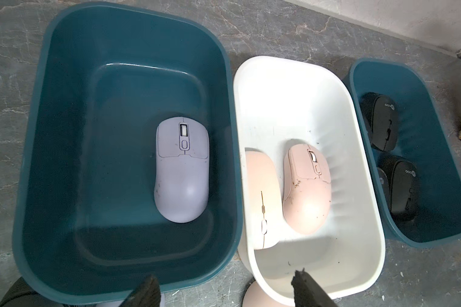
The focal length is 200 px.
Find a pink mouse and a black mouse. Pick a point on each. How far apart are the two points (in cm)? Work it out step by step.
Pink mouse: at (307, 177), depth ≈ 24.8 cm
Black mouse: at (378, 108), depth ≈ 32.8 cm
Gap in the image plane ≈ 17.8 cm
Depth gap = 32.8 − 24.8 = 8.0 cm
Straight-line distance = √(gap in the image plane² + depth gap²) = √(17.8² + 8.0²) = 19.5 cm
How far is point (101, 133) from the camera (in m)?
0.223
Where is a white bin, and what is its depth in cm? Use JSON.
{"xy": [293, 100], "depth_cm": 29.6}
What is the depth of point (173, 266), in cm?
19.7
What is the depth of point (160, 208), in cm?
21.4
